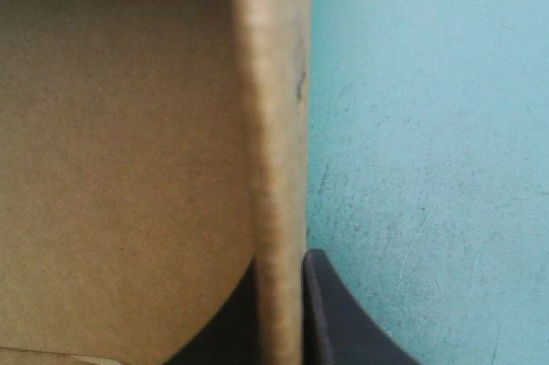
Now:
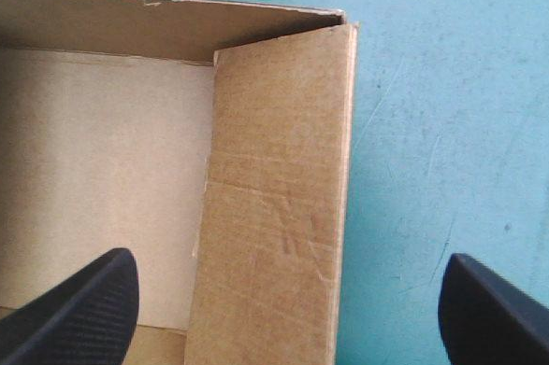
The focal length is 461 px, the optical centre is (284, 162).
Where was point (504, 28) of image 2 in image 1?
[525, 168]
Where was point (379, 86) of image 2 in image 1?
[423, 209]
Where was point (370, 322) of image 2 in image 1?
out of view
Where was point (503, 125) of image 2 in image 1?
[534, 246]
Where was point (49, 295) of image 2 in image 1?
on the gripper
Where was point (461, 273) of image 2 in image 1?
on the gripper
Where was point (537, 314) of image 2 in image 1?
on the gripper
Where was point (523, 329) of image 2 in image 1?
on the gripper
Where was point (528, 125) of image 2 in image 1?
out of view
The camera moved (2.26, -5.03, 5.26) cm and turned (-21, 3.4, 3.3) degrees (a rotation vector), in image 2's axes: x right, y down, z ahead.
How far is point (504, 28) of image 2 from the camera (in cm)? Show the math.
In image 1: (525, 168)
Lens distortion: small
With the camera's turn undone = (525, 168) rotated by (21, -3.4, -3.3) degrees = (501, -20)
Shift in y = -20 - 28 = -48 px
Pixels from centre = -20 - 162 = -182 px
Depth = (focal length × move down - pixels from centre × move ahead) / shift = (461 × (-5.03) - (-182) × 5.26) / (-48) = (-2318.83 - (-957.32)) / (-48) = -1361.51 / (-48) = 28.4 cm
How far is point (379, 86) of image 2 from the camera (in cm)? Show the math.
In image 1: (423, 209)
Lens distortion: small
With the camera's turn undone = (423, 209) rotated by (21, -3.4, -3.3) degrees = (395, 30)
Shift in y = 30 - 86 = -56 px
Pixels from centre = 30 - 162 = -132 px
Depth = (focal length × move down - pixels from centre × move ahead) / shift = (461 × (-5.03) - (-132) × 5.26) / (-56) = (-2318.83 - (-694.32)) / (-56) = -1624.51 / (-56) = 29.0 cm
